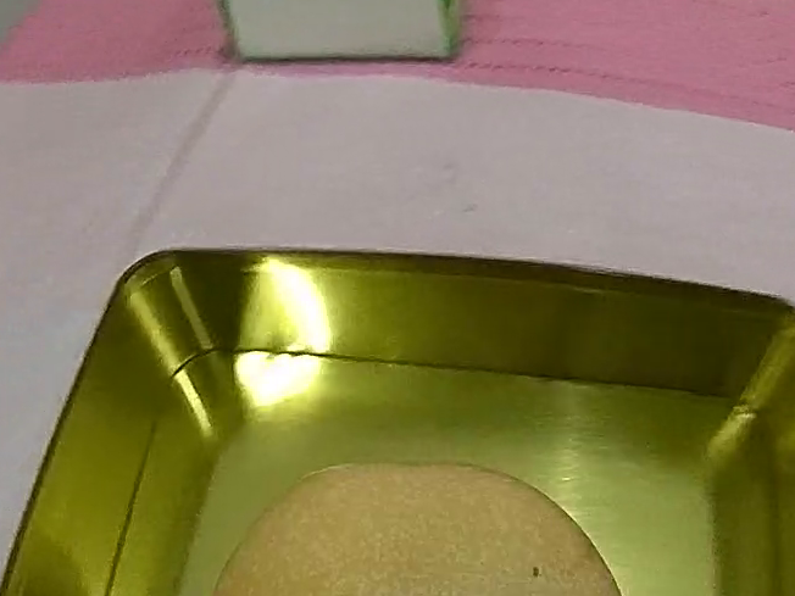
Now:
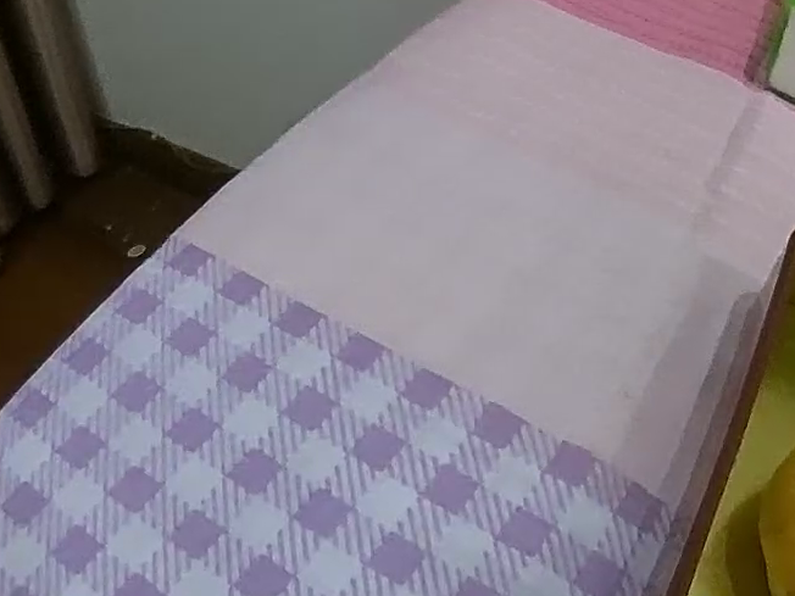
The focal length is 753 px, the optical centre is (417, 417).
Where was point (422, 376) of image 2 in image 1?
out of view
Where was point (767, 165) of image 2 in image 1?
[214, 167]
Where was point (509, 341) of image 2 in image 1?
out of view
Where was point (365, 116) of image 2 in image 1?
out of view
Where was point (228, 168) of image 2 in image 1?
out of view
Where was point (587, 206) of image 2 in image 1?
out of view
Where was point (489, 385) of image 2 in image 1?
out of view
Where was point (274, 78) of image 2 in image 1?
out of view
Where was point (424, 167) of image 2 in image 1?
out of view
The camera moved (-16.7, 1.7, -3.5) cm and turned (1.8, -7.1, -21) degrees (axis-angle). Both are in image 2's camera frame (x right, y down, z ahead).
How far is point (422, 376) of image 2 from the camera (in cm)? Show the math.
In image 1: out of view, so can't triangulate
Depth by eye ≈ 24.3 cm
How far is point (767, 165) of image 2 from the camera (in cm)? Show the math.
In image 1: (214, 167)
Lens distortion: too large to triangulate
Depth by eye ≈ 30.9 cm
